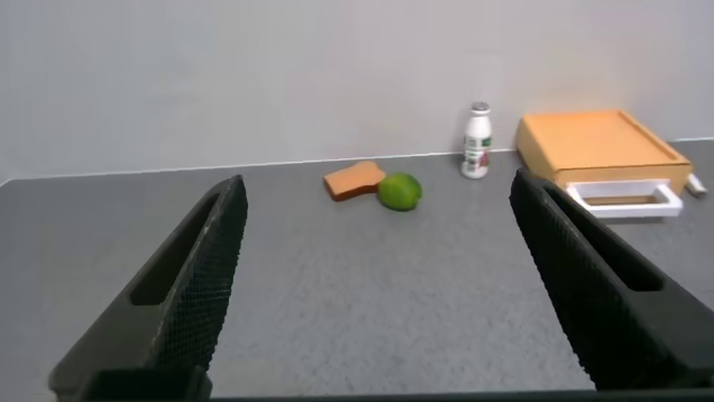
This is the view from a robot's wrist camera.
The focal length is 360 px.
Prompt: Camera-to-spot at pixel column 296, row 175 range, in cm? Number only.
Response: 80.9

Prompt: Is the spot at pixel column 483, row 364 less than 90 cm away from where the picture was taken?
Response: Yes

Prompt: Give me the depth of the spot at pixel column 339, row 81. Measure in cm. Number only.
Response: 74.1

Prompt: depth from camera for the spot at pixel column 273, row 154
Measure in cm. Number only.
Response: 83.7

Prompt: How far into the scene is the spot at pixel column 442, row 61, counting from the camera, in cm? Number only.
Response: 71.0

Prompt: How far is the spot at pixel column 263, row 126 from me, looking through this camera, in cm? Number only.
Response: 80.1

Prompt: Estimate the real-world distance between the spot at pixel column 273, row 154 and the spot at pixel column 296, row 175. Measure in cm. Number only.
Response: 8.3

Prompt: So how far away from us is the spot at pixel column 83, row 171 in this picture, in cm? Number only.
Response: 88.5

